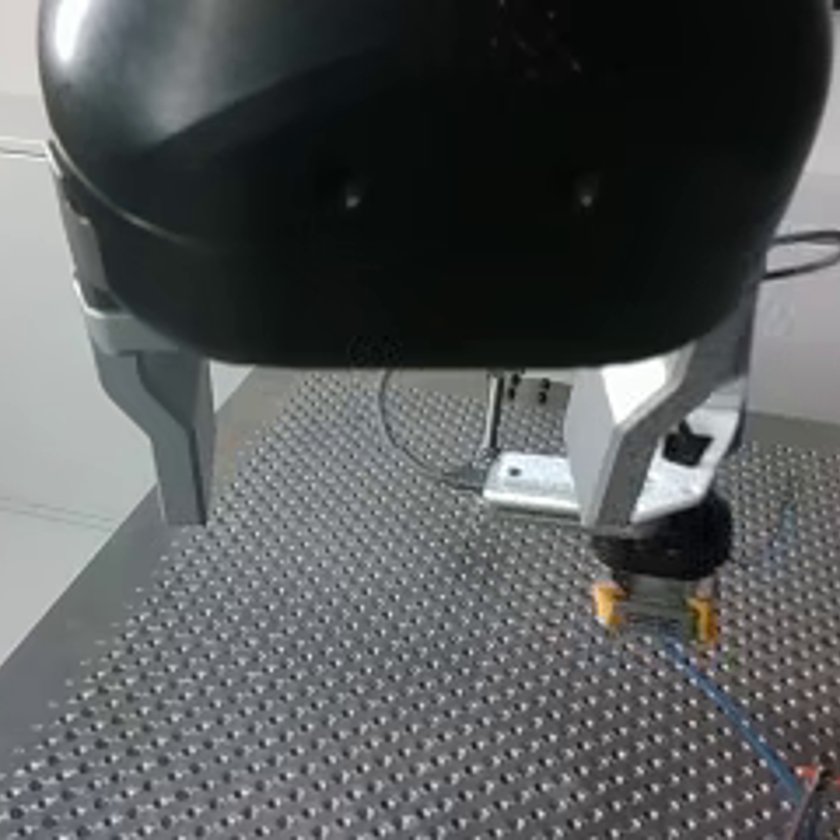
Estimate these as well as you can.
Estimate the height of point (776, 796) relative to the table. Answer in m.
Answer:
0.000m
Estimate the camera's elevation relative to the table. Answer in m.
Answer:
0.472m
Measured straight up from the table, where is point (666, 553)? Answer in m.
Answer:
0.137m
